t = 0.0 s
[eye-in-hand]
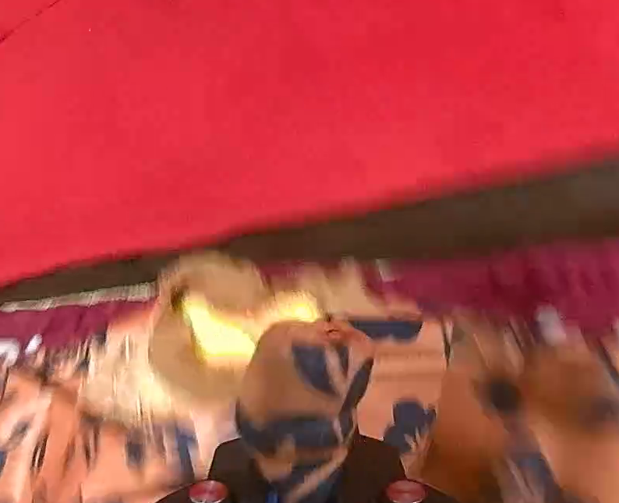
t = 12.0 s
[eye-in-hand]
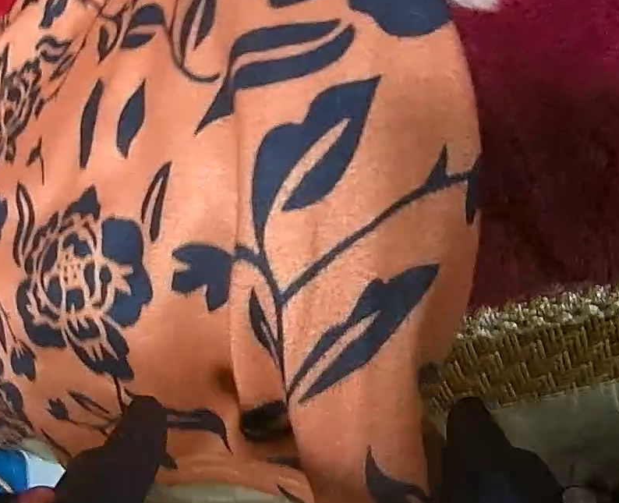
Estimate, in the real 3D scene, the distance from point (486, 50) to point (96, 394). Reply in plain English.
They're about 16.8 cm apart.
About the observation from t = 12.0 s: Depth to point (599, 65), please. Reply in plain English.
Roughly 7.8 cm from the viewpoint.
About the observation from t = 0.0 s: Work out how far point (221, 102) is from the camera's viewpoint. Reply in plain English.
Its depth is about 31.1 cm.
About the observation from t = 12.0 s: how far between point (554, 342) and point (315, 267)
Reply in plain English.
It comes to 6.3 cm.
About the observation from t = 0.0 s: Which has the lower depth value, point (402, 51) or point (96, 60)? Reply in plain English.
Point (402, 51), I think.
